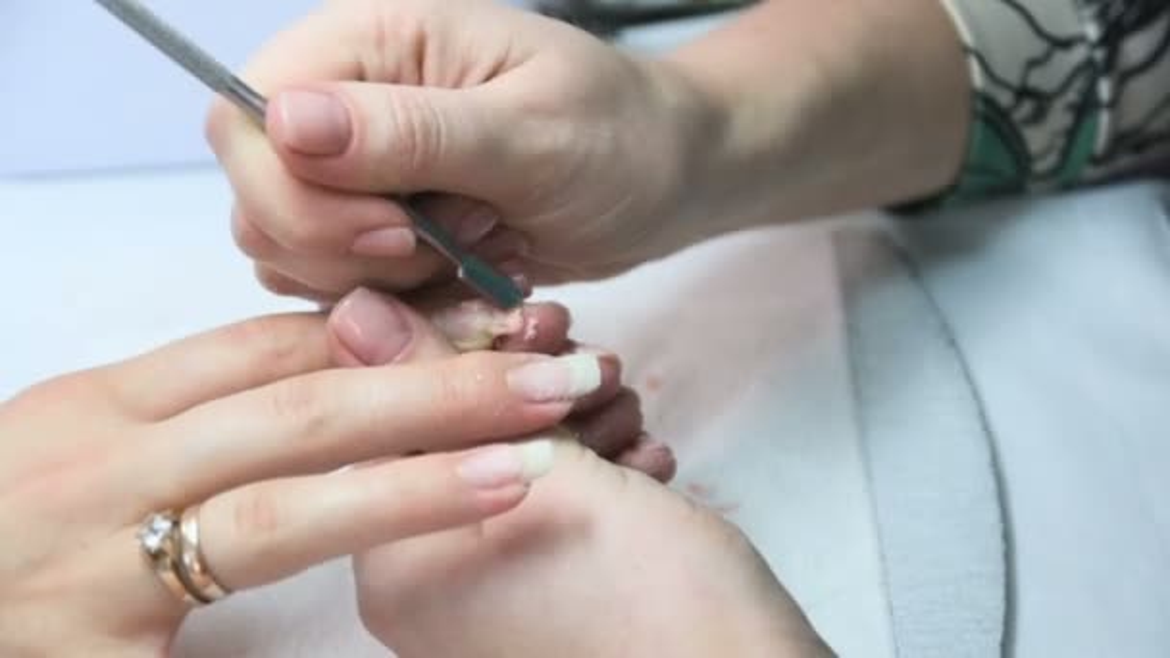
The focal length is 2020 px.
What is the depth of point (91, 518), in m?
0.394
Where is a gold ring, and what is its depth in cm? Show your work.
Position in the image: (197, 560)
Edges: (183, 510), (210, 601)
Size in the image = √((210 − 183)² + (601 − 510)²) = 95 px
Physical size ≈ 1.8 cm
Distance = focal length × physical size / size in the image = 2020 × 1.8 / 95 = 38.3 cm
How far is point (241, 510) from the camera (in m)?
0.381
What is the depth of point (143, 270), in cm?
51.6
